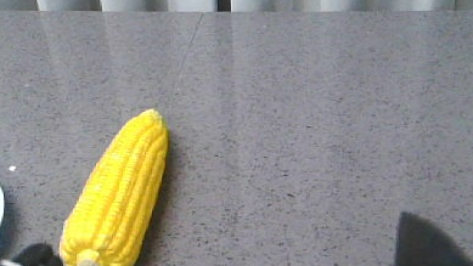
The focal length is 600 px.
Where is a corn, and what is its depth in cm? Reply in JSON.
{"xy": [105, 228], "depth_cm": 36.4}
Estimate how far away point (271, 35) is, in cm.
69.4
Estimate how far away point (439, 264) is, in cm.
9.7
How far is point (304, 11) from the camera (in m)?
0.753
